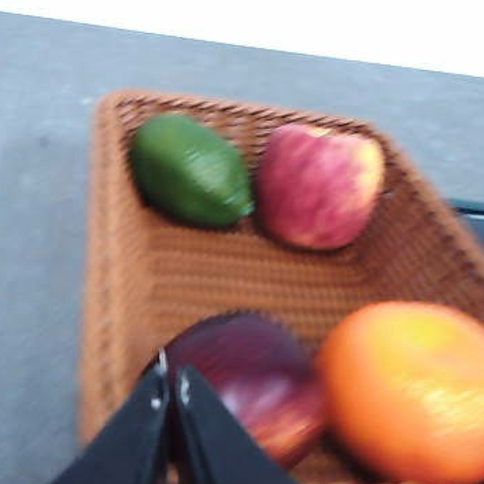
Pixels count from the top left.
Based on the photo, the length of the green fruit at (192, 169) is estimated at 8.5 centimeters.
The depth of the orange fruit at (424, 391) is 22.0 centimeters.
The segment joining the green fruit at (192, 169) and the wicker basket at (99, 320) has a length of 14.7 centimeters.
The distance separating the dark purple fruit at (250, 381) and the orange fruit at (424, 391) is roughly 6.4 centimeters.
